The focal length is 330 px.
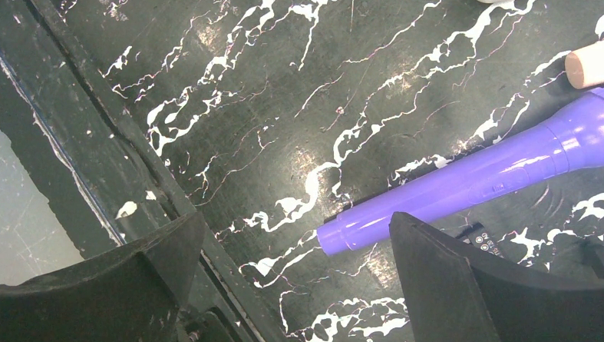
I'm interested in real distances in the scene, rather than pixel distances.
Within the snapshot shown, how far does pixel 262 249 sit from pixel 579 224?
0.245 metres

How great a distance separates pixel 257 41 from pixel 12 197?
13.40 inches

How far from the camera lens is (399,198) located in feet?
0.789

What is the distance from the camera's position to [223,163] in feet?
0.997

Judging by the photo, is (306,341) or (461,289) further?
(306,341)

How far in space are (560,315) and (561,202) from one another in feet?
0.767

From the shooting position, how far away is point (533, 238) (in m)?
0.243

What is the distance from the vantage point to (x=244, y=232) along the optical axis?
0.304m

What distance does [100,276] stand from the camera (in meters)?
0.076

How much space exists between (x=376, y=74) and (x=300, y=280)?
18.5 centimetres

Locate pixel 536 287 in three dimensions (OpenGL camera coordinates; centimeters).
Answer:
(4.3, -2.2, -6.1)

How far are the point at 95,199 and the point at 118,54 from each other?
0.151 m

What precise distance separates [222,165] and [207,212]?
0.157 feet

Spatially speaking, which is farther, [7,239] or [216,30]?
[7,239]

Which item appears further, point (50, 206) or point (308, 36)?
point (50, 206)

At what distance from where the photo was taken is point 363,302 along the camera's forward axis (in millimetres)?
280

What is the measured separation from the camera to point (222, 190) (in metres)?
0.307

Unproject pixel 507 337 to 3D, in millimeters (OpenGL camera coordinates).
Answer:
(41, -33, -65)

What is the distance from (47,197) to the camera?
14.32 inches

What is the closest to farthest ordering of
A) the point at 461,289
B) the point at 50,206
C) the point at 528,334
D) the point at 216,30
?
1. the point at 528,334
2. the point at 461,289
3. the point at 216,30
4. the point at 50,206

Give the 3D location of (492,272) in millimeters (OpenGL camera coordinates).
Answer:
(44, -23, -76)

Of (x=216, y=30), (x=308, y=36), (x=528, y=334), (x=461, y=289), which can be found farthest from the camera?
(x=216, y=30)

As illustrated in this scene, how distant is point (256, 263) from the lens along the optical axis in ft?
0.997
